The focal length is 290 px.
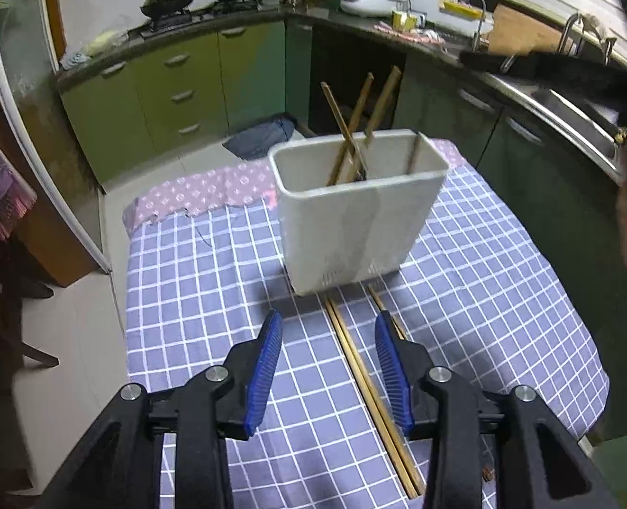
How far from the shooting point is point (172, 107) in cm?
132.9

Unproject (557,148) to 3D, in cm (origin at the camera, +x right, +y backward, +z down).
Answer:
(65.8, -54.4, -28.6)

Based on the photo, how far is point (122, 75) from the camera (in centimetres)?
100.6

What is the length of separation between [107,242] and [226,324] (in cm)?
137.1

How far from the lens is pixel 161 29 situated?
1051 millimetres

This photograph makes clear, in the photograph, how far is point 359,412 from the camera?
9.94 inches

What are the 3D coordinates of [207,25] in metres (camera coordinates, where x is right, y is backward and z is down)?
(-0.558, -1.066, -1.153)

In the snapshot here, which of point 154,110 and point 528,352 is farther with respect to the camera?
point 154,110

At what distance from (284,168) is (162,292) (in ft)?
0.71

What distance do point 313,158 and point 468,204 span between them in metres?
0.31

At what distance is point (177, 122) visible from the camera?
4.656ft

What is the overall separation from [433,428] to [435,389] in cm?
1.2

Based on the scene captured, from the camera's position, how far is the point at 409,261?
35.5 centimetres

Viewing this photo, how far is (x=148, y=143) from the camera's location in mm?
1400

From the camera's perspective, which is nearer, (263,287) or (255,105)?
(263,287)

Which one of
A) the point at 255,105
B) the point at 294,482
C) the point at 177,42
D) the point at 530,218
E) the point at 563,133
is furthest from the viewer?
the point at 255,105

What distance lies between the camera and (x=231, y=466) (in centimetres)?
21.6

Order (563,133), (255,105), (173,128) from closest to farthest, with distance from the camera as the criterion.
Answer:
(563,133), (173,128), (255,105)

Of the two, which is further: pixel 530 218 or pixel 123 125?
pixel 123 125

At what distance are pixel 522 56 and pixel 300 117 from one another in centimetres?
177.4

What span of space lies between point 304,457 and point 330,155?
0.912 ft

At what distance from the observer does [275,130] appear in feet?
5.83

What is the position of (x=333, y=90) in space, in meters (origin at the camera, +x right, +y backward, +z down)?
(0.092, -1.288, -0.815)
